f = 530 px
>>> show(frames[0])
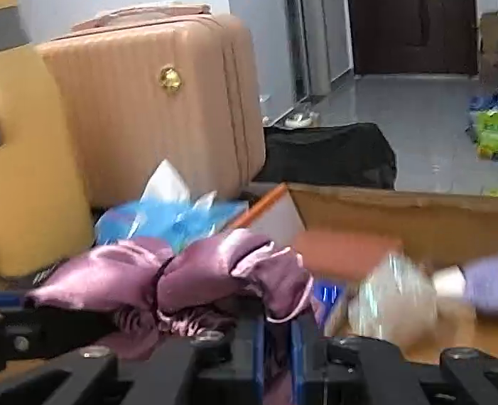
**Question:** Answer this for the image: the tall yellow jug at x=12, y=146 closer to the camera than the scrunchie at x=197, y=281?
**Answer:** no

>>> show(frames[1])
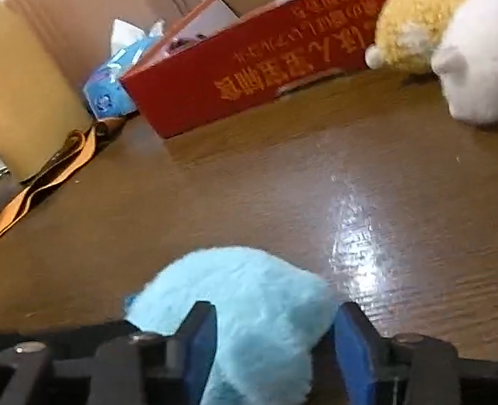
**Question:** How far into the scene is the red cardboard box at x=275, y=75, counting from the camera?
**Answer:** 0.39 m

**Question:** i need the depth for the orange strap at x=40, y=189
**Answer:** 0.58 m

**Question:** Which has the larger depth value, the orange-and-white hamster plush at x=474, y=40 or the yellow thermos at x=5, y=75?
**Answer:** the yellow thermos

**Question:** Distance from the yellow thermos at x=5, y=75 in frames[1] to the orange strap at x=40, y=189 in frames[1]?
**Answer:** 0.16 m

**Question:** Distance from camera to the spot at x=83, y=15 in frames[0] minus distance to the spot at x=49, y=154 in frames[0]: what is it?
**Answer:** 2.56 m

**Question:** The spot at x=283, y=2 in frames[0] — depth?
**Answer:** 3.41 m

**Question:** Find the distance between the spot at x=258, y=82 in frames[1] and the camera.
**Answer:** 0.40 m

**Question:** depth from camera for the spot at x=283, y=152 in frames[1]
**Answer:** 0.33 m

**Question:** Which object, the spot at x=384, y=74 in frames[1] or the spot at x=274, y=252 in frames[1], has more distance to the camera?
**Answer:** the spot at x=384, y=74 in frames[1]

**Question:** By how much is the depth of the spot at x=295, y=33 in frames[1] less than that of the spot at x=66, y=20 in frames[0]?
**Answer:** 2.81 m

